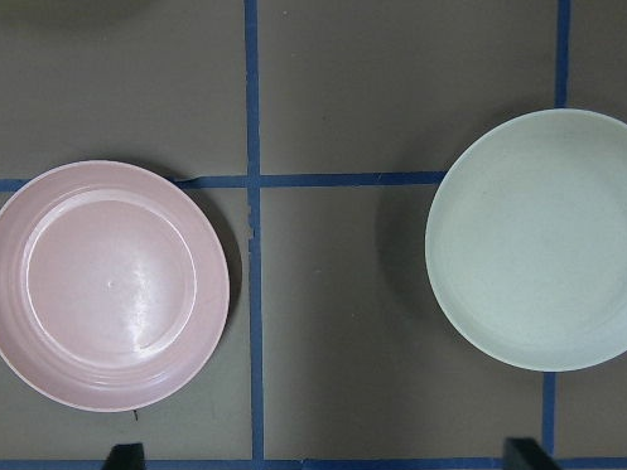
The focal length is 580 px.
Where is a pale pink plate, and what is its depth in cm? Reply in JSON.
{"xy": [104, 279], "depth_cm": 48.6}
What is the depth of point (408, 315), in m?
0.482
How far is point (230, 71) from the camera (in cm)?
46.7
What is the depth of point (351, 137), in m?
0.469
